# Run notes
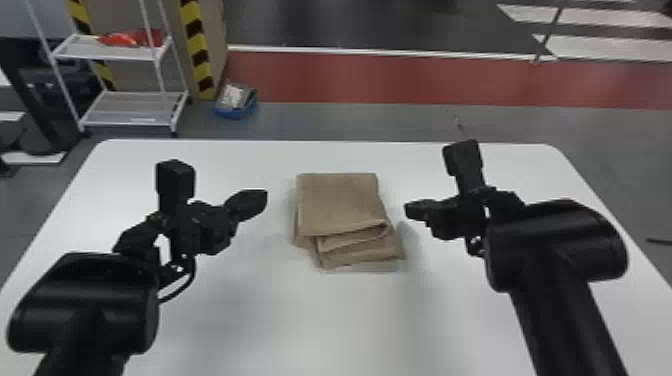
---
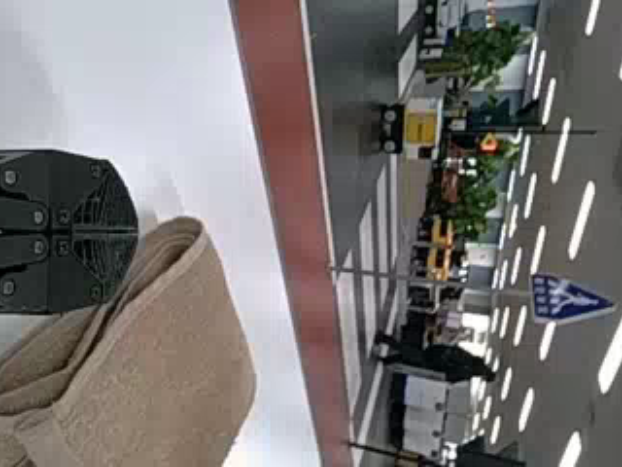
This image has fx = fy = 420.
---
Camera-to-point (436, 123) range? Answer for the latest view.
16.6 feet
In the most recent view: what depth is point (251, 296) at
1.6 feet
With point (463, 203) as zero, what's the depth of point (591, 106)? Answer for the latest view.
-13.4 feet
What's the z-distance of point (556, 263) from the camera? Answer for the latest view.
24.3 feet
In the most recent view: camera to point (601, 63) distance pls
20.4 feet
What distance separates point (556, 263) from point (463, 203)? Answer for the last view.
11.3 feet
